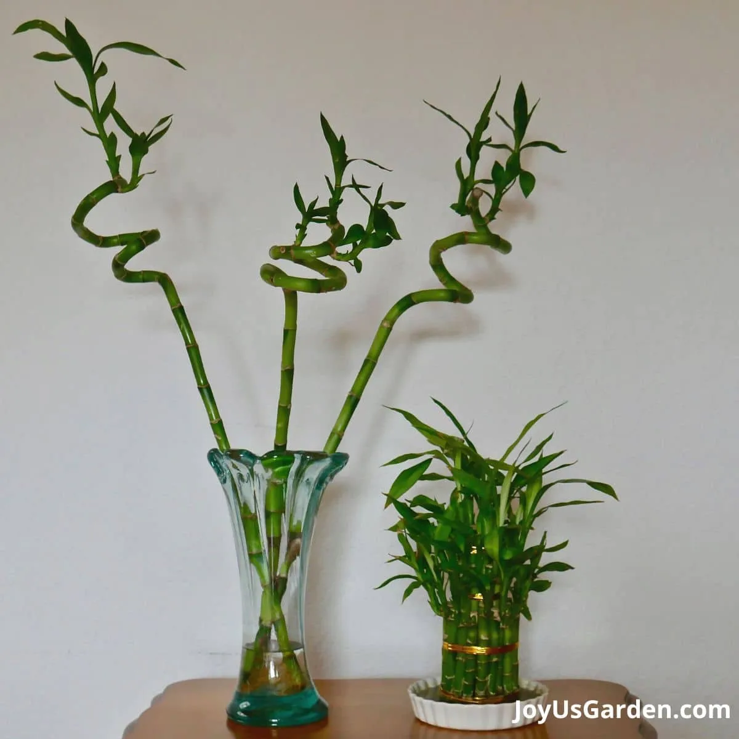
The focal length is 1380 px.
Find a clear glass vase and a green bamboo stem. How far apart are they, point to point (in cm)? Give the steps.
Clear glass vase: pixel (274, 577), depth ≈ 141.4 cm
Green bamboo stem: pixel (149, 276), depth ≈ 146.6 cm
Offset across the image ≈ 34.2 cm
Depth offset = 146.6 - 141.4 = 5.2 cm
Straight-line distance = √(offset across the image² + depth offset²) = √(34.2² + 5.2²) = 34.6 cm
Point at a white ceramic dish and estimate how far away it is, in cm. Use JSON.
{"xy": [473, 710], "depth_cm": 137.5}
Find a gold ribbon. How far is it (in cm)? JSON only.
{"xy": [478, 649], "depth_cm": 139.2}
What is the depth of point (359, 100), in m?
1.677
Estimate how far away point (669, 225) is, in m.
1.675
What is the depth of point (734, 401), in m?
1.656
